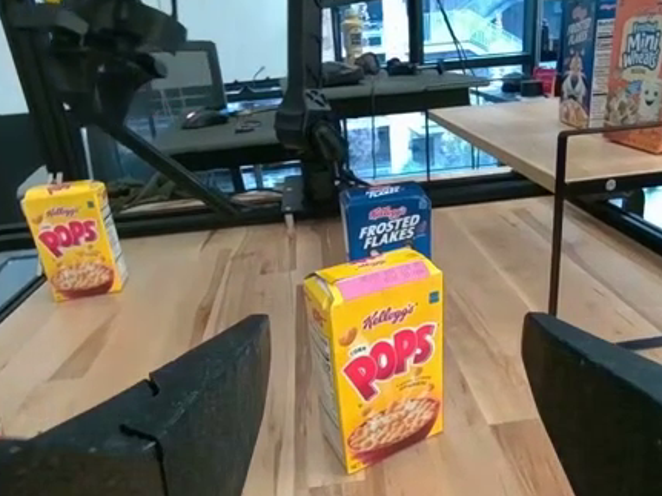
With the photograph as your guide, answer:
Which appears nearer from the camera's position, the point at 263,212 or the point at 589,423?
the point at 589,423

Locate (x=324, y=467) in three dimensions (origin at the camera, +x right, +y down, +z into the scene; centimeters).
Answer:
(-0.4, 13.9, 31.5)

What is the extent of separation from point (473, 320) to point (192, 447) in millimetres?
418

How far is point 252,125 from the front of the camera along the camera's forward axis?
4.082 feet

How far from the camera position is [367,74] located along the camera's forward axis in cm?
139.3

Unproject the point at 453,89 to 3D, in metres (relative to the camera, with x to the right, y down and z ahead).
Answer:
(0.280, -0.360, 1.118)

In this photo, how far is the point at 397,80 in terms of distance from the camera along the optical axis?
1251 mm

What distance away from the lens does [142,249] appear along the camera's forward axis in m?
0.713

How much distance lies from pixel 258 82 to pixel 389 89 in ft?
7.722

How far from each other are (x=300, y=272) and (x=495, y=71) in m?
3.478

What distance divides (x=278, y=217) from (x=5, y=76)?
3.205 meters

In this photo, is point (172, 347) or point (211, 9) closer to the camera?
point (172, 347)

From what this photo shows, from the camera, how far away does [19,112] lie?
3.210 m

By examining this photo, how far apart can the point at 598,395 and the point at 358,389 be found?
22.0 cm

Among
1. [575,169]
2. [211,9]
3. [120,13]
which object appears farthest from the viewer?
[211,9]

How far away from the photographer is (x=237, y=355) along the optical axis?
85 millimetres

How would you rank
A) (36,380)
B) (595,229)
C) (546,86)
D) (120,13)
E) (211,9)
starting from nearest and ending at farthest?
(36,380), (120,13), (595,229), (546,86), (211,9)

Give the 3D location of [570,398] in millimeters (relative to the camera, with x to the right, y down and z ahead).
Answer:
(41, 26, 84)

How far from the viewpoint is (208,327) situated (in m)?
0.494

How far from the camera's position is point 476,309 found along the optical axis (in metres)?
0.473

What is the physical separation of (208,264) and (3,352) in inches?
9.12

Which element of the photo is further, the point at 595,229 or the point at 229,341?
the point at 595,229

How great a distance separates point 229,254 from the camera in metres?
0.663
